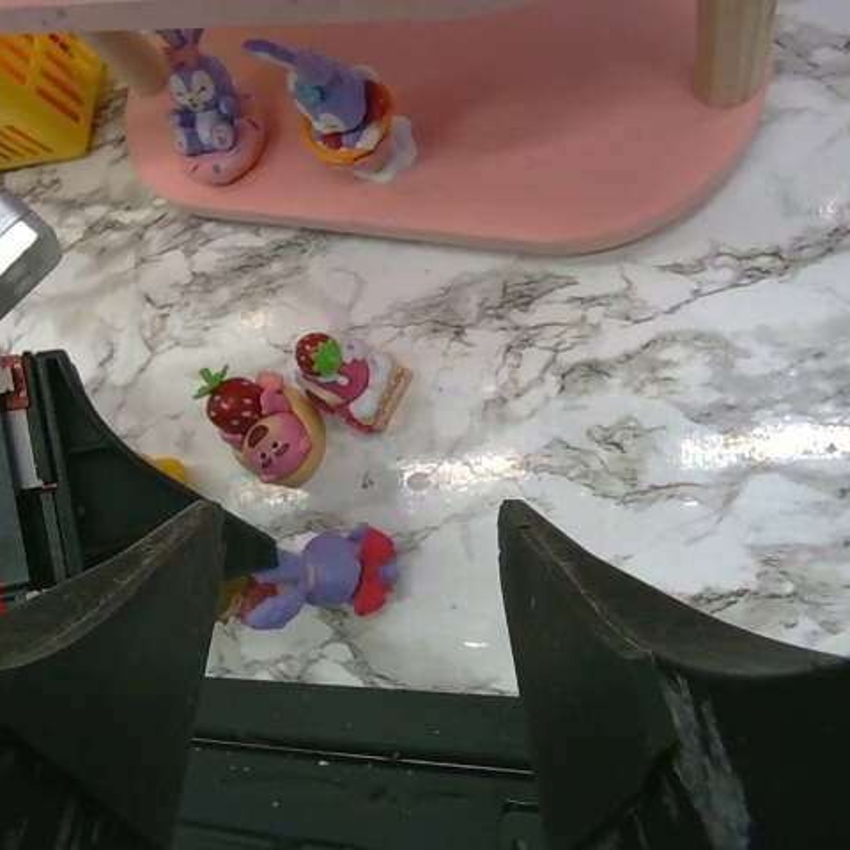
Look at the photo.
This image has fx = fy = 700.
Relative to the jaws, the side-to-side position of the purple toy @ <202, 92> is 96 mm left.
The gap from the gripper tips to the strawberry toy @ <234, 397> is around 233 mm.
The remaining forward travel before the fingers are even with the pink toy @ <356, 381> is 164 mm.
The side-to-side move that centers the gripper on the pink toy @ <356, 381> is 8 mm left.
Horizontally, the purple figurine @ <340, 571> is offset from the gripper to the left.
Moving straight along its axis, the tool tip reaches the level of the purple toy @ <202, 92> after 319 mm.
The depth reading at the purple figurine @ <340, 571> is 335 mm.
